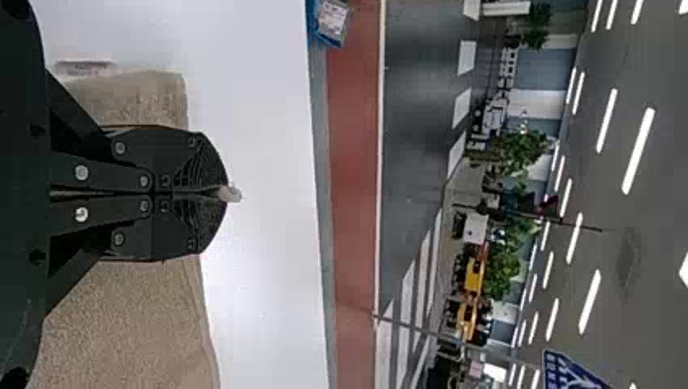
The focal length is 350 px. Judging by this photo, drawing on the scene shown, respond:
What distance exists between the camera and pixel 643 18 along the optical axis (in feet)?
19.635

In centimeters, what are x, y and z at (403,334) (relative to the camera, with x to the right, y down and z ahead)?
(86.8, 209.0, 515.8)

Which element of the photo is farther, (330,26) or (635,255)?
(635,255)

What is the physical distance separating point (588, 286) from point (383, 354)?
4.439 m

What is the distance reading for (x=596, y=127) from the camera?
796.5 centimetres

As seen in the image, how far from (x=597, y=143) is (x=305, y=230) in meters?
8.968

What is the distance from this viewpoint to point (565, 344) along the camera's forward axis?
23.875 feet

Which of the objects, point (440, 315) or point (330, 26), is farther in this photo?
point (440, 315)

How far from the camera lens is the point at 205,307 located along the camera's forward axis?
0.290 metres

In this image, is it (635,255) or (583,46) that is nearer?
(635,255)

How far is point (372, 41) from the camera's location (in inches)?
101.64

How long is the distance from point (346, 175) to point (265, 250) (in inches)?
88.65

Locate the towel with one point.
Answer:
[122, 333]

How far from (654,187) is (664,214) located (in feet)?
1.803

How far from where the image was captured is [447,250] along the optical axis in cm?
788.7

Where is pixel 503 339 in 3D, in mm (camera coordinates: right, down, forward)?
(7160, 6592, 15655)

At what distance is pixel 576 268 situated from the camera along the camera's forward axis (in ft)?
24.397

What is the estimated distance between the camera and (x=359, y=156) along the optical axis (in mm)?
2766
